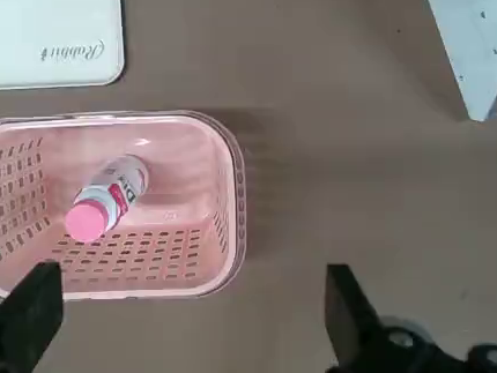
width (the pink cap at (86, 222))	4.1 centimetres.
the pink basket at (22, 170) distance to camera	56.4 centimetres.
